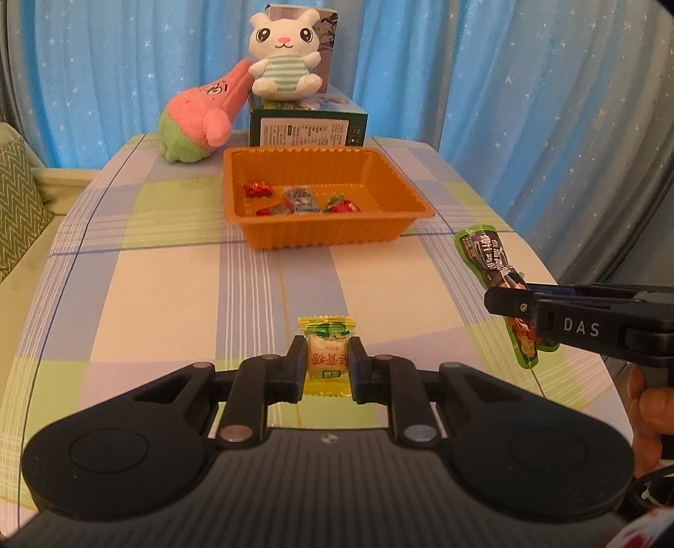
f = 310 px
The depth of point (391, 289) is 396 millimeters.
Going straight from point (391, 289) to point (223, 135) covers 383 millimeters.
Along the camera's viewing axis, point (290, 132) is 502 millimeters out.
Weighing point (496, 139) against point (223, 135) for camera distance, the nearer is point (223, 135).
